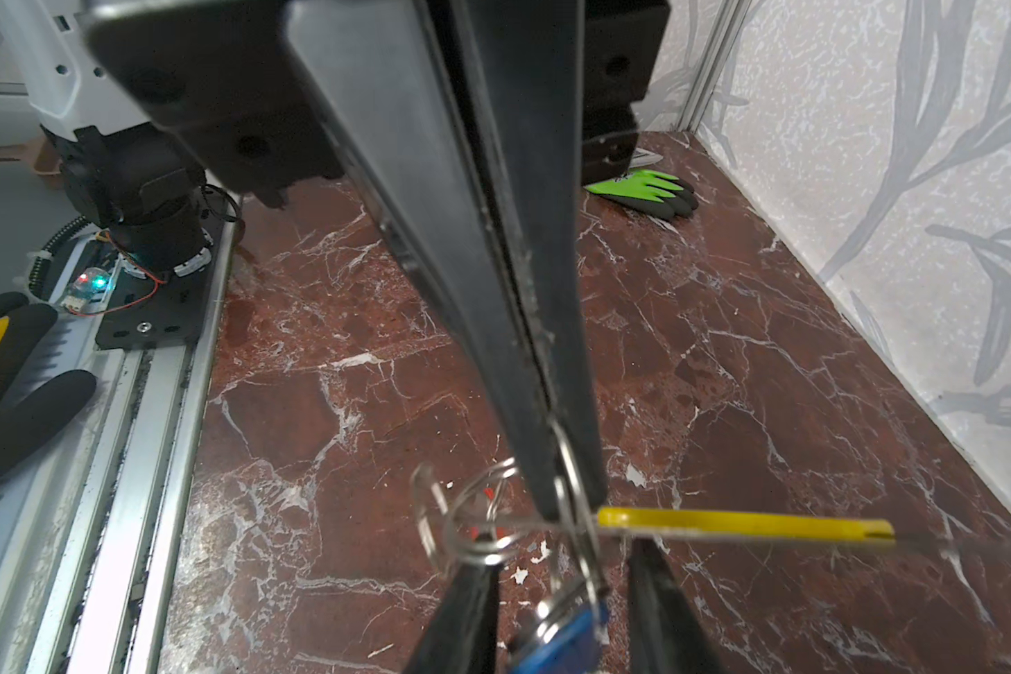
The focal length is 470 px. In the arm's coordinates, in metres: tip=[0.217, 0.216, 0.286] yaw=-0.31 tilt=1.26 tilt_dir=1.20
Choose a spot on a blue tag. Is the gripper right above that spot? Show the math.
Blue tag: at (558, 652)
Where the gripper would land: (552, 554)
Error right in the image ~ -0.003 m
Error up in the image ~ -0.019 m
Image right, in the arm's axes = (cos(yaw), sin(yaw)) = (cos(-0.31), sin(-0.31)) = (0.952, -0.305)
Image up, in the arm's axes = (-sin(yaw), cos(yaw)) = (0.305, 0.952)
Move = error right * image right + error up * image up = -0.003 * (0.952, -0.305) + (-0.019) * (0.305, 0.952) = (-0.009, -0.017) m
Goal = tip + move = (0.217, 0.216) + (-0.009, -0.017) = (0.208, 0.199) m
Distance to move = sqrt((-0.009)**2 + (-0.017)**2) = 0.019 m
Lined up (within 0.02 m)? 0.019 < 0.02, so yes
